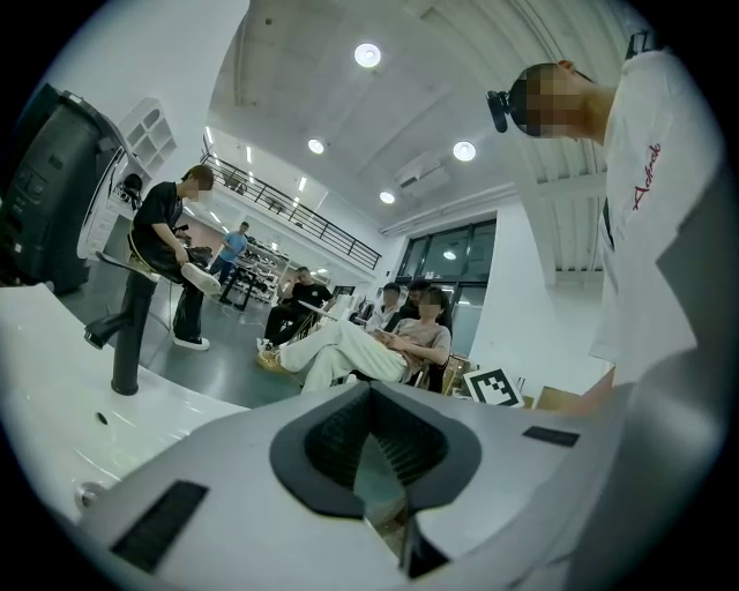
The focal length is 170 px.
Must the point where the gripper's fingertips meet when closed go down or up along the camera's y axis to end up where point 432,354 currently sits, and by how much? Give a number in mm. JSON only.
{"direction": "down", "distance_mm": 306}

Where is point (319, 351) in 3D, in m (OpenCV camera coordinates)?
(-0.268, 0.315, 0.897)

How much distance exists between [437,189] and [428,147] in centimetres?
134.7

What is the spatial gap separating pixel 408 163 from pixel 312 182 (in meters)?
3.64

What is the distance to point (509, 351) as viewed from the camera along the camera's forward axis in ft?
7.96

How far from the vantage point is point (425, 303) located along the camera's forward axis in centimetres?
126.4

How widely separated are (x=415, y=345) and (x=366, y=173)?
245.47 inches

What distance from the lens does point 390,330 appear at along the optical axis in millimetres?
1414

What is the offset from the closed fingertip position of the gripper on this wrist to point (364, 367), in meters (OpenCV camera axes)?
(-0.033, 0.357, 0.806)

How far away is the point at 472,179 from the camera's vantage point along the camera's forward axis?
384.1 centimetres

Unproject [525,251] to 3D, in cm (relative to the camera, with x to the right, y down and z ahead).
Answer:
(316.8, -85.6, 276.1)

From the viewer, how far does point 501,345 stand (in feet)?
8.44

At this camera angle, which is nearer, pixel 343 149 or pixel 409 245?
pixel 343 149

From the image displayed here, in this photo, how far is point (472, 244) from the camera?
4.28 metres

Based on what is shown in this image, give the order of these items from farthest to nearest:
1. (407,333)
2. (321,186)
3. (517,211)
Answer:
(321,186) > (517,211) > (407,333)

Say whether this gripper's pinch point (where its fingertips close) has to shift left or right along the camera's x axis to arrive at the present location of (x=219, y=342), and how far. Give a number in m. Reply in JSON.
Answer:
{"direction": "left", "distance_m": 1.390}

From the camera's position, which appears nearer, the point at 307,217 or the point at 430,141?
the point at 430,141

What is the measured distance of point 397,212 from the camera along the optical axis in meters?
6.41

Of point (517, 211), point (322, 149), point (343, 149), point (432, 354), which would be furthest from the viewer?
point (343, 149)

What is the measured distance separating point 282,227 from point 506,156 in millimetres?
6505

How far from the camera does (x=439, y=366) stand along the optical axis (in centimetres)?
102.7

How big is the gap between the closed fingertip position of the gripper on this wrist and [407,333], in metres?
1.17

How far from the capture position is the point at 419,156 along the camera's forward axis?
150.59 inches

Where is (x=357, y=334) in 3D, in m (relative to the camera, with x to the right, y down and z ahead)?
(-0.062, 0.222, 0.927)

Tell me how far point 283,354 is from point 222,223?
574.3 centimetres

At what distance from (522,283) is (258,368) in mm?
4148
